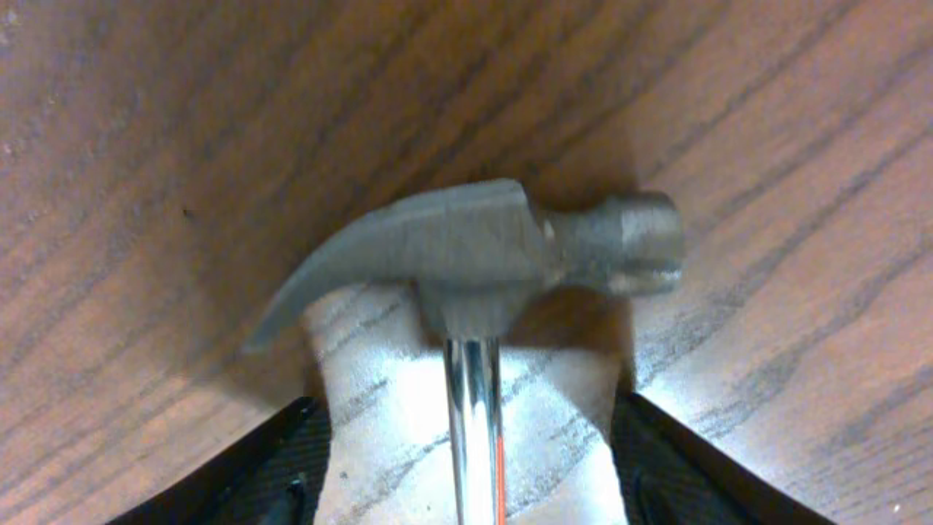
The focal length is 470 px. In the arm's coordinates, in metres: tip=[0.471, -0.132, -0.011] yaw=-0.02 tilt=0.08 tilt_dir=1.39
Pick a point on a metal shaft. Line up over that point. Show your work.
Metal shaft: pixel (471, 356)
Going straight down, the gripper lands at: (461, 434)
Gap right in the picture ≈ 0.002 m
Gap up in the picture ≈ 0.023 m
Picture right, in the arm's axes = (cos(yaw), sin(yaw)) = (cos(-0.02), sin(-0.02)) = (1.000, -0.020)
Picture up, in the arm's axes = (-sin(yaw), cos(yaw)) = (0.020, 1.000)
Move = gap right · picture right + gap up · picture up = 0.002 · (1.000, -0.020) + 0.023 · (0.020, 1.000) = (0.002, 0.023) m
Target = tip + move = (0.471, -0.132) + (0.002, 0.023) = (0.473, -0.109) m
Length of the move = √(0.002² + 0.023²) = 0.023 m
Already lined up (within 0.02 m)? 0.023 ≥ 0.02, so no
